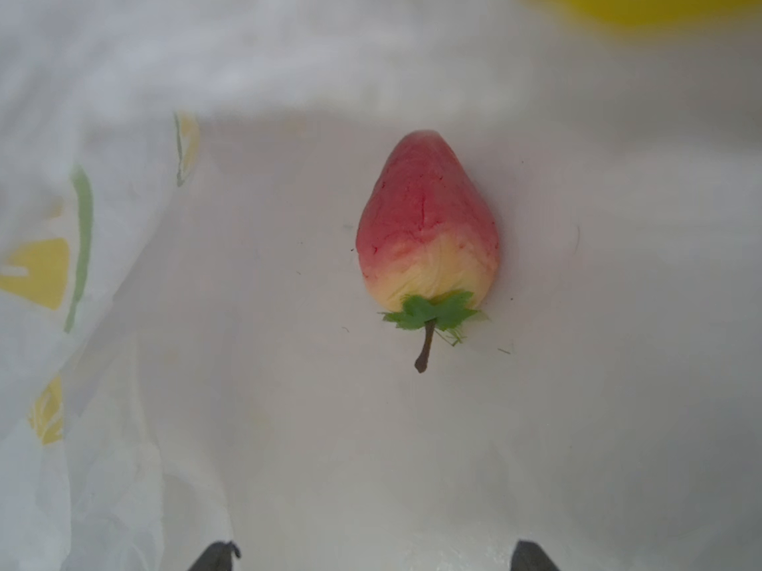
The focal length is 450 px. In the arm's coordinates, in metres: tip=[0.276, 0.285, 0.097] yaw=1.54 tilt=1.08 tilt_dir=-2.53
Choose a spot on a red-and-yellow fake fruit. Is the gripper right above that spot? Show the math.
Red-and-yellow fake fruit: at (428, 224)
Spot straight below the gripper: (525, 509)
Gap right in the picture ≈ -0.005 m
Gap up in the picture ≈ 0.088 m
Picture right, in the arm's axes = (cos(yaw), sin(yaw)) = (cos(1.54), sin(1.54)) = (0.031, 1.000)
Picture up, in the arm's axes = (-sin(yaw), cos(yaw)) = (-1.000, 0.031)
Move = gap right * picture right + gap up * picture up = -0.005 * (0.031, 1.000) + 0.088 * (-1.000, 0.031) = (-0.088, -0.002) m
New position = tip + move = (0.276, 0.285) + (-0.088, -0.002) = (0.188, 0.283) m
Distance to move = sqrt((-0.088)^2 + (-0.002)^2) = 0.088 m
Lined up (within 0.02 m)? 0.088 >= 0.02, so no
